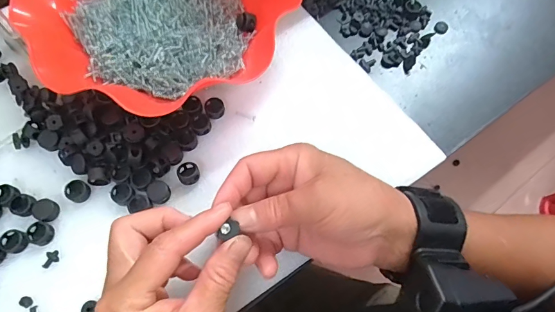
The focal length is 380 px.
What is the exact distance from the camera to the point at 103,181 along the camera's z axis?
0.306 metres

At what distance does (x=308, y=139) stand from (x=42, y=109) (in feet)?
0.746

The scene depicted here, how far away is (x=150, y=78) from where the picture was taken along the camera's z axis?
0.323m

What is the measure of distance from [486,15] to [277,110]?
0.245 m

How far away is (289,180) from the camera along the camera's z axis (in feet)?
0.827

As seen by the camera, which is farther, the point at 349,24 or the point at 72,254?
the point at 349,24

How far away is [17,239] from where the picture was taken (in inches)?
11.42

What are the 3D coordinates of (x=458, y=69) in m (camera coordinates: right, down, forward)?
(0.172, -0.082, 0.363)

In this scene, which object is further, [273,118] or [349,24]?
[349,24]

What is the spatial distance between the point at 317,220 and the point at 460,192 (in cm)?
107.1

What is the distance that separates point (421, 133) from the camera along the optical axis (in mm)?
323

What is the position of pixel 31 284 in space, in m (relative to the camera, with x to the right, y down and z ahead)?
(-0.183, 0.096, 0.283)

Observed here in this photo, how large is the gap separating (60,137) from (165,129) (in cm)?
8.9

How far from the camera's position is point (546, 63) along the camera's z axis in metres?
0.362

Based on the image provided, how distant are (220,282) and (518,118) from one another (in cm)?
128.5

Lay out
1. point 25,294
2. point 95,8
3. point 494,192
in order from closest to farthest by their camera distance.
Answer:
point 25,294 → point 95,8 → point 494,192

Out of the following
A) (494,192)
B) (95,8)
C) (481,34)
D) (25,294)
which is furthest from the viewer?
(494,192)

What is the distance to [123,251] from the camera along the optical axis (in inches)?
8.80

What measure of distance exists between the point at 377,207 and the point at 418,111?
0.151 meters

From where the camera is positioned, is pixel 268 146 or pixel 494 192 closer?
pixel 268 146

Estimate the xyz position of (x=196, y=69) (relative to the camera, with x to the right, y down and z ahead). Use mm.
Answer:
(-71, -76, 335)

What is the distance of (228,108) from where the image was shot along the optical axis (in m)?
0.338

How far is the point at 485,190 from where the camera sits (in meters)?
1.147
